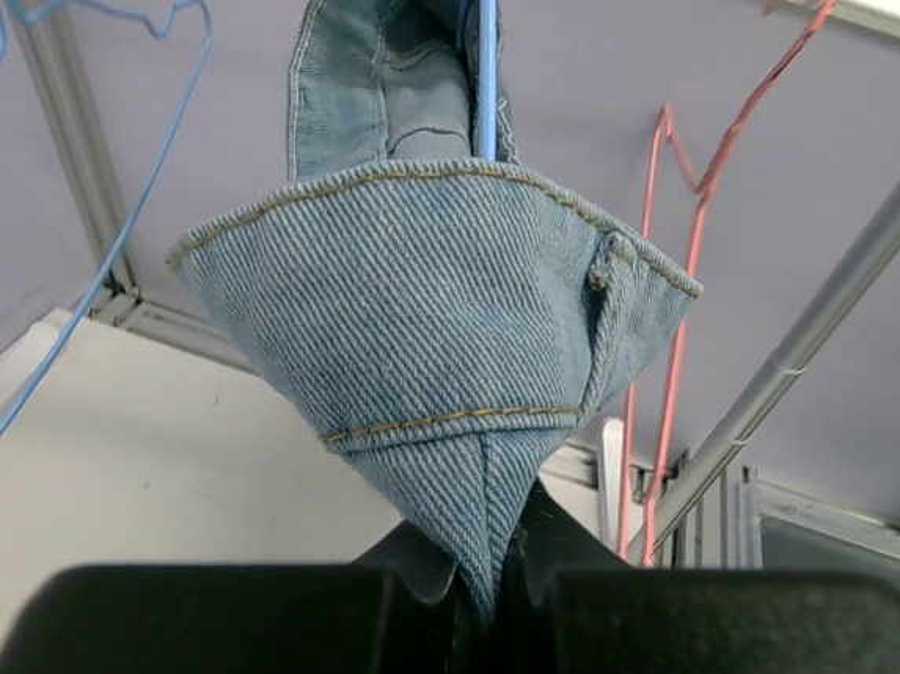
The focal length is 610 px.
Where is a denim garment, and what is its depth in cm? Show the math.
Location: (445, 307)
Edges: (295, 404), (545, 179)
Span in pixels = √((545 − 295)² + (404 − 179)²) = 336 px
Actual span ≈ 5.2 cm
Distance from the camera = focal length × actual span / span in pixels = 610 × 5.2 / 336 = 9.4 cm
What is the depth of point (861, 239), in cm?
31.4
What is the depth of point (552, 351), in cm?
9.5
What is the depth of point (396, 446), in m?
0.088
